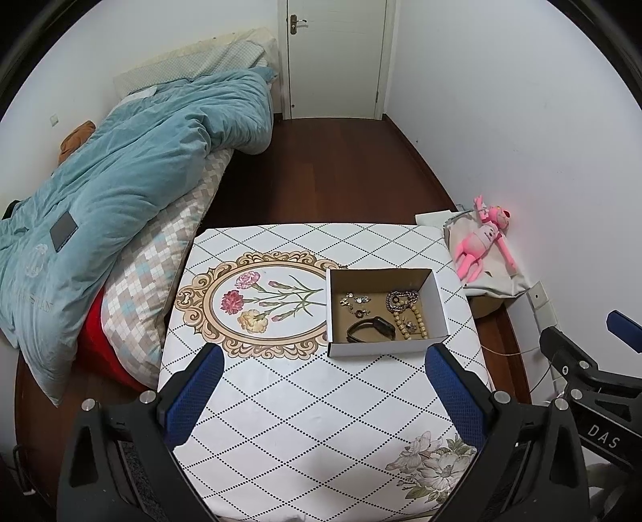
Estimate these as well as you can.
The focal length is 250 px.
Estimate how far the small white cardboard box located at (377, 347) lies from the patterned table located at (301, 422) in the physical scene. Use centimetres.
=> 15.6 cm
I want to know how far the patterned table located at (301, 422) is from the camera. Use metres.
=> Close to 0.307 m.
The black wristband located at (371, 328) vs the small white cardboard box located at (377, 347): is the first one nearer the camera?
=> no
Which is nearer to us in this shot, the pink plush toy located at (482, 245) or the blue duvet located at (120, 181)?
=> The blue duvet is closer to the camera.
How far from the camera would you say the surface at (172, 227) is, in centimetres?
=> Close to 49.6 cm.
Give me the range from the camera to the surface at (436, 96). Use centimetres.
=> Approximately 105.0 cm.
